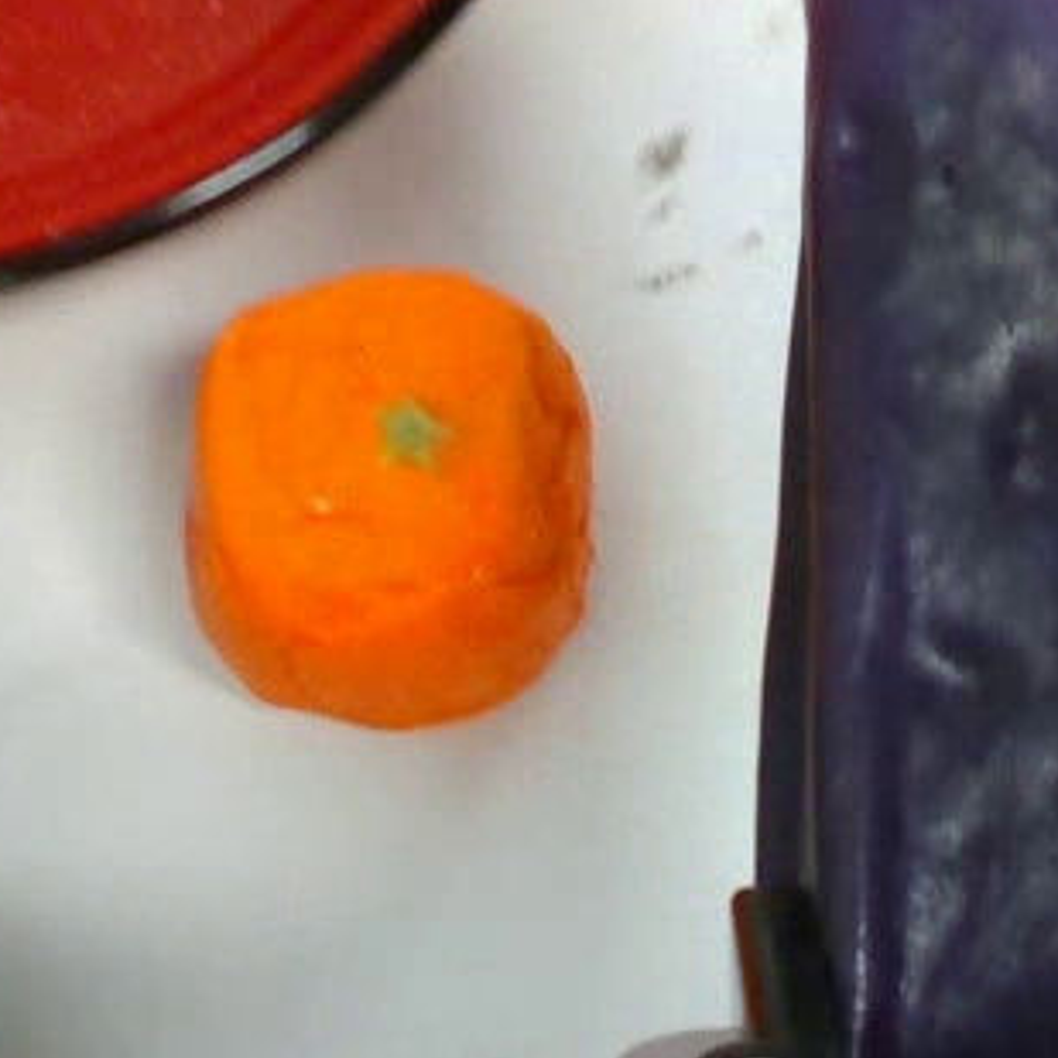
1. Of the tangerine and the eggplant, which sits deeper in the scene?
tangerine
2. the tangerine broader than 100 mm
No.
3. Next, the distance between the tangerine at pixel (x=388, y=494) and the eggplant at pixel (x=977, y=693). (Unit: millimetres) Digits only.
103
